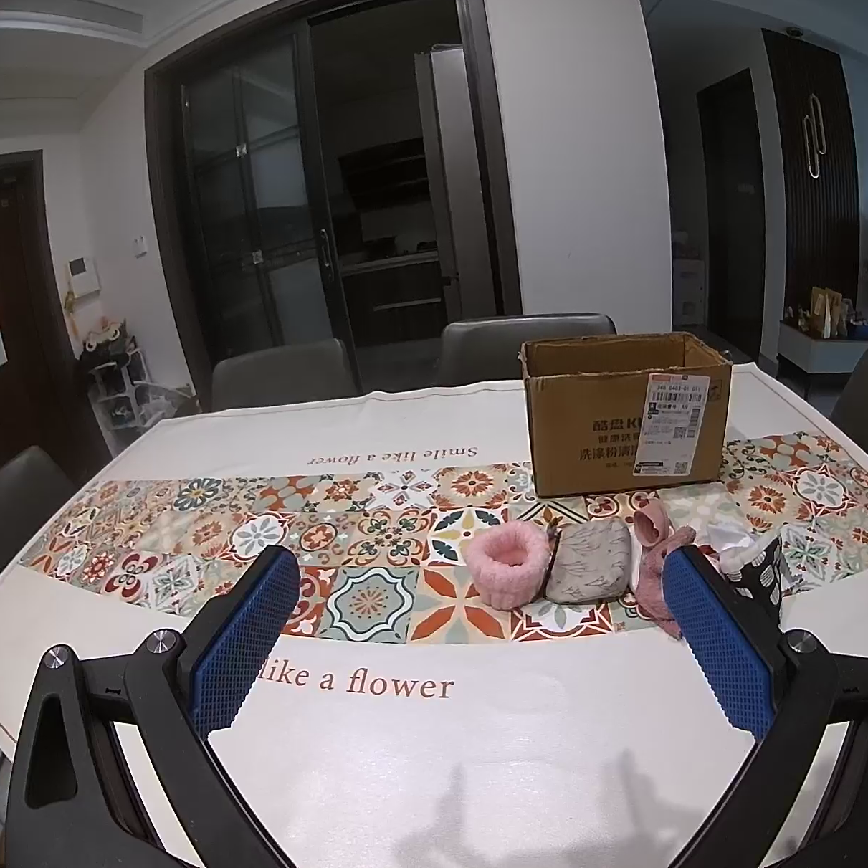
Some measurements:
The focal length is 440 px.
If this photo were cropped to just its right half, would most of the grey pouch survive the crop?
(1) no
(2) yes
2
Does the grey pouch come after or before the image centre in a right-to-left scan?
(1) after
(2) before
2
